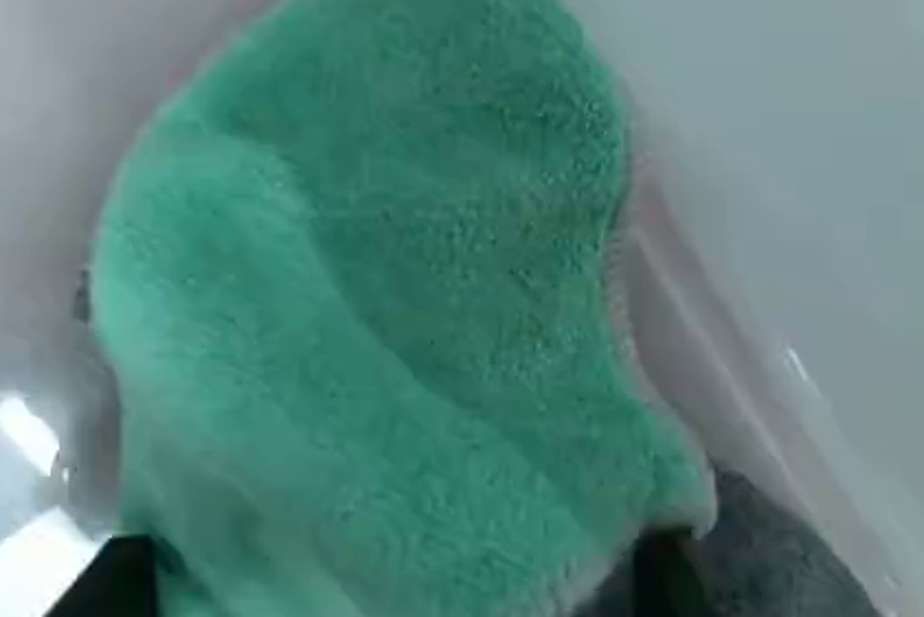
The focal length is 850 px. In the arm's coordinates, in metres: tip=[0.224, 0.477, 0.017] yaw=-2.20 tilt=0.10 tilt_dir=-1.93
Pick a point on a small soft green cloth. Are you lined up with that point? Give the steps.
Small soft green cloth: pixel (393, 442)
Where the gripper would land: (401, 540)
Error right in the image ≈ -0.002 m
Error up in the image ≈ 0.028 m
Image right, in the arm's axes = (cos(yaw), sin(yaw)) = (cos(-2.20), sin(-2.20)) = (-0.589, -0.808)
Image up, in the arm's axes = (-sin(yaw), cos(yaw)) = (0.808, -0.589)
Move = error right * image right + error up * image up = -0.002 * (-0.589, -0.808) + 0.028 * (0.808, -0.589) = (0.024, -0.015) m
Target = tip + move = (0.224, 0.477) + (0.024, -0.015) = (0.248, 0.462) m
Distance to move = sqrt(0.024^2 + (-0.015)^2) = 0.028 m
Lined up (within 0.02 m)? 0.028 >= 0.02, so no
